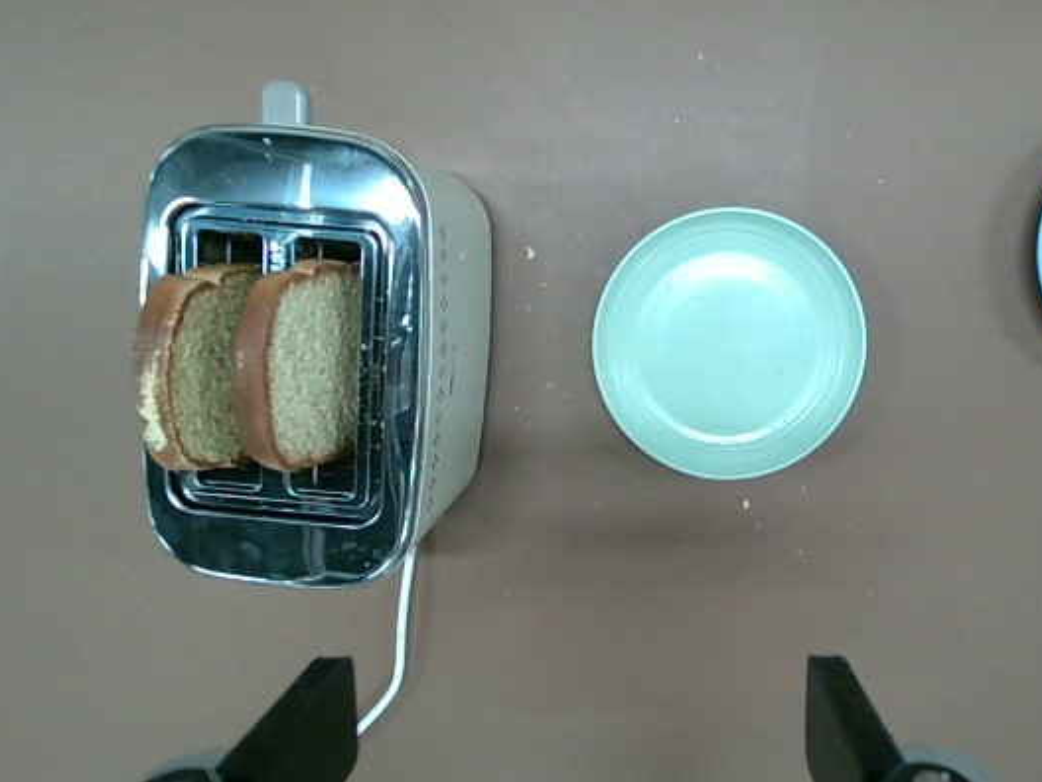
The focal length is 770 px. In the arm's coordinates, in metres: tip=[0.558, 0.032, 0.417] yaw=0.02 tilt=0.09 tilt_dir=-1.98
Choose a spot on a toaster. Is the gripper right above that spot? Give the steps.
Toaster: at (277, 192)
Spot straight below the gripper: (639, 372)
Offset right in the image ≈ -0.179 m
Offset up in the image ≈ 0.123 m
Image right, in the arm's axes = (cos(yaw), sin(yaw)) = (cos(0.02), sin(0.02)) = (1.000, 0.020)
Image up, in the arm's axes = (-sin(yaw), cos(yaw)) = (-0.020, 1.000)
Move = offset right × image right + offset up × image up = -0.179 × (1.000, 0.020) + 0.123 × (-0.020, 1.000) = (-0.181, 0.119) m
Goal = tip + move = (0.558, 0.032) + (-0.181, 0.119) = (0.377, 0.151) m
Length of the move = √((-0.181)² + 0.119²) = 0.217 m
Lined up (within 0.02 m)? 0.217 ≥ 0.02, so no
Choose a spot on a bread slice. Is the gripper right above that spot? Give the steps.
Bread slice: at (298, 336)
Spot straight below the gripper: (639, 372)
Offset right in the image ≈ -0.162 m
Offset up in the image ≈ 0.051 m
Image right, in the arm's axes = (cos(yaw), sin(yaw)) = (cos(0.02), sin(0.02)) = (1.000, 0.020)
Image up, in the arm's axes = (-sin(yaw), cos(yaw)) = (-0.020, 1.000)
Move = offset right × image right + offset up × image up = -0.162 × (1.000, 0.020) + 0.051 × (-0.020, 1.000) = (-0.163, 0.048) m
Goal = tip + move = (0.558, 0.032) + (-0.163, 0.048) = (0.395, 0.080) m
Length of the move = √((-0.163)² + 0.048²) = 0.170 m
Lined up (within 0.02 m)? 0.170 ≥ 0.02, so no
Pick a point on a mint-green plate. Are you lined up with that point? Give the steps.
Mint-green plate: at (729, 346)
Spot straight below the gripper: (639, 372)
Offset right in the image ≈ 0.067 m
Offset up in the image ≈ 0.018 m
Image right, in the arm's axes = (cos(yaw), sin(yaw)) = (cos(0.02), sin(0.02)) = (1.000, 0.020)
Image up, in the arm's axes = (-sin(yaw), cos(yaw)) = (-0.020, 1.000)
Move = offset right × image right + offset up × image up = 0.067 × (1.000, 0.020) + 0.018 × (-0.020, 1.000) = (0.067, 0.019) m
Goal = tip + move = (0.558, 0.032) + (0.067, 0.019) = (0.625, 0.051) m
Length of the move = √(0.067² + 0.019²) = 0.070 m
Lined up (within 0.02 m)? 0.070 ≥ 0.02, so no
